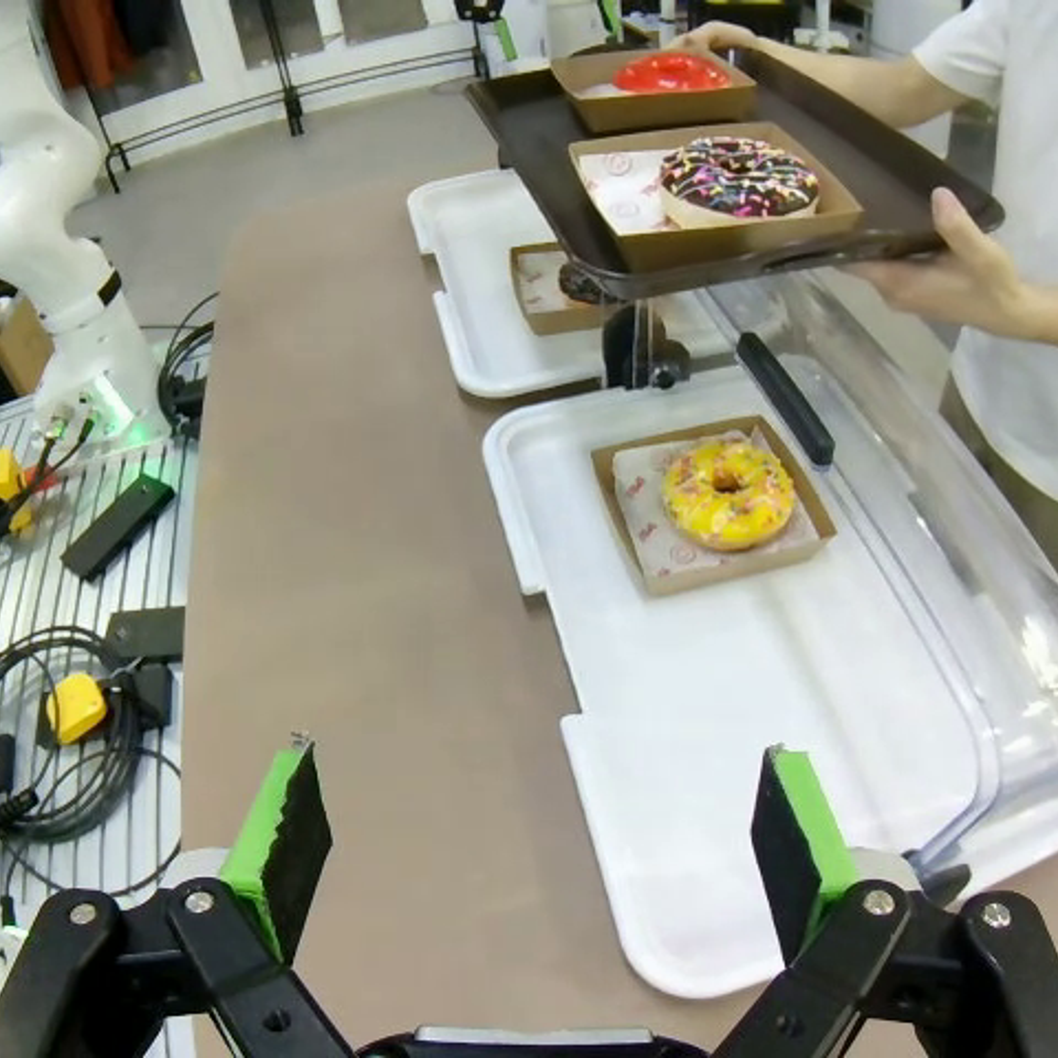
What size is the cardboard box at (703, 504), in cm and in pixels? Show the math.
Physical size ≈ 15.1 cm
Edge pixels: (612, 527), (807, 479)
Apparent size = √((807 − 612)² + (527 − 479)²) = 201 px
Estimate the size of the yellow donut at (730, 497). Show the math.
Physical size ≈ 9.6 cm
Edge pixels: (662, 495), (794, 495)
Apparent size = 794 − 662 = 132 px
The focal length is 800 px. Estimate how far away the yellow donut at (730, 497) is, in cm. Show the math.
Depth = focal length × physical size / apparent size = 800 × 9.6 / 132 = 58.2 cm
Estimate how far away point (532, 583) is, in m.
0.539
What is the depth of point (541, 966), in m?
0.403
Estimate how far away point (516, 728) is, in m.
0.501
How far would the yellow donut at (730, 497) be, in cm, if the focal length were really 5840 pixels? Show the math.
Depth = focal length × physical size / apparent size = 5840 × 9.6 / 132 = 424.7 cm
